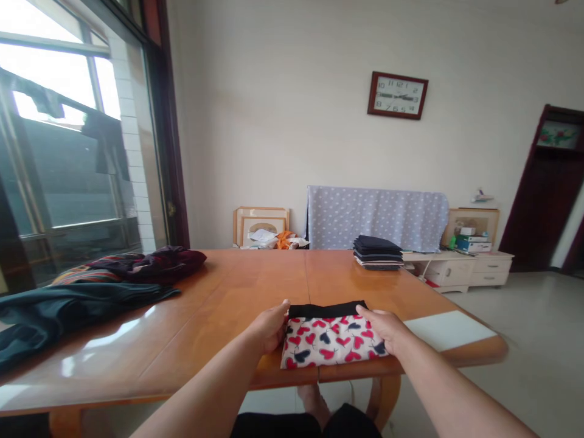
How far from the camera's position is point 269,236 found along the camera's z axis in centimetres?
178.5

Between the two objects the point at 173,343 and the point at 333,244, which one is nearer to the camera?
the point at 173,343

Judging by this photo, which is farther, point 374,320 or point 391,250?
point 391,250

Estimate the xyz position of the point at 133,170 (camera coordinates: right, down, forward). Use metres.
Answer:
(-1.092, -0.450, 1.632)

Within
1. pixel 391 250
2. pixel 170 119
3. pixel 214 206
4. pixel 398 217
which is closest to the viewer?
pixel 391 250

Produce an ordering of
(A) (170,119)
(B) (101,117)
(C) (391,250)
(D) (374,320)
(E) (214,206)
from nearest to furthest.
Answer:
(D) (374,320)
(C) (391,250)
(A) (170,119)
(E) (214,206)
(B) (101,117)

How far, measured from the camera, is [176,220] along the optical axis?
1687 mm

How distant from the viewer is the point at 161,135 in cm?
146.8

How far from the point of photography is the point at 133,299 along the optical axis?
1.982 feet

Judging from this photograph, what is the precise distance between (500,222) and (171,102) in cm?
344.3

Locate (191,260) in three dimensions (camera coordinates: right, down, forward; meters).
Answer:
(-0.384, 0.220, 0.845)

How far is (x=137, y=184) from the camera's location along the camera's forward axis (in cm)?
164.8

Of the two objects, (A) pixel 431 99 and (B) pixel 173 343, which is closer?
(B) pixel 173 343

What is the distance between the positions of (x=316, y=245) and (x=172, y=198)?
120.4 cm

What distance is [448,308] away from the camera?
1.586 ft

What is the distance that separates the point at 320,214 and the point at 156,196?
120.1 centimetres

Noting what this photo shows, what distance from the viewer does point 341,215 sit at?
63.83 inches

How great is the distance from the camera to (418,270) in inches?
76.64

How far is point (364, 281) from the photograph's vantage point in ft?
2.27

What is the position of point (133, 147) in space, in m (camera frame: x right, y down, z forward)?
(-1.039, -0.639, 1.564)

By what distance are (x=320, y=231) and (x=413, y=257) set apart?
913mm

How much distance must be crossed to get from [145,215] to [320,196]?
1378 mm

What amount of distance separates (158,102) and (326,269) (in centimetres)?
163.6
